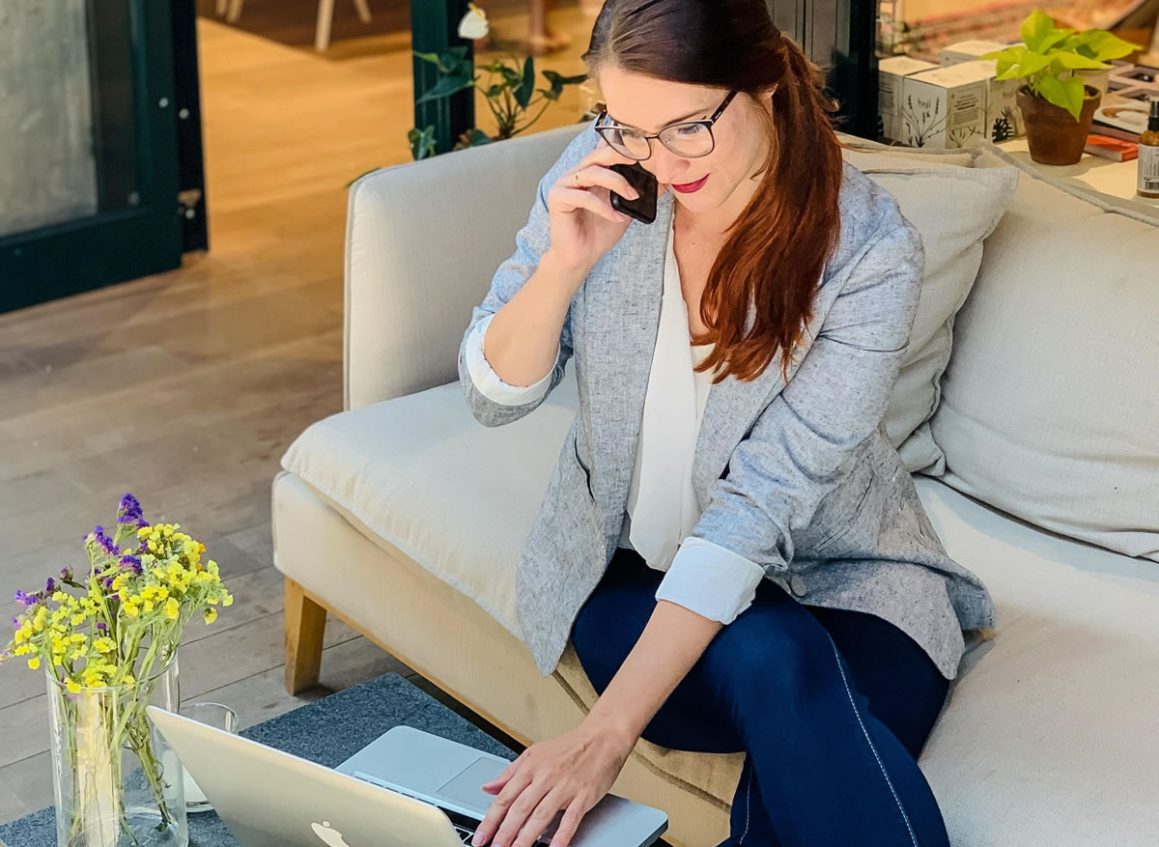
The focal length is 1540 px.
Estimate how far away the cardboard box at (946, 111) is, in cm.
227.7
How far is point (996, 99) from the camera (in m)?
2.311
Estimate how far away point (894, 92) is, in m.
2.340
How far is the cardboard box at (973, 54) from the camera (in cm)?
238.9
